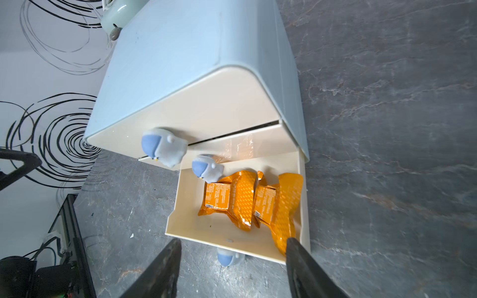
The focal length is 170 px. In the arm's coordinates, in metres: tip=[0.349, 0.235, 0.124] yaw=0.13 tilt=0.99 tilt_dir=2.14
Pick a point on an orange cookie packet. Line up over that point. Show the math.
Orange cookie packet: at (227, 195)
Going straight down, the gripper lands at: (277, 236)
Error right in the picture ~ -0.071 m
Error up in the picture ~ 0.043 m
Picture right, in the arm's axes = (cos(yaw), sin(yaw)) = (cos(0.13), sin(0.13)) = (0.992, 0.130)
Picture up, in the arm's axes = (-sin(yaw), cos(yaw)) = (-0.130, 0.992)
Move = error right * picture right + error up * picture up = -0.071 * (0.992, 0.130) + 0.043 * (-0.130, 0.992) = (-0.076, 0.033) m
New position = tip + move = (0.349, 0.235) + (-0.076, 0.033) = (0.273, 0.268) m
Length of the move = sqrt((-0.076)**2 + 0.033**2) = 0.083 m
Lined up before the move (within 0.02 m)? 0.083 >= 0.02, so no
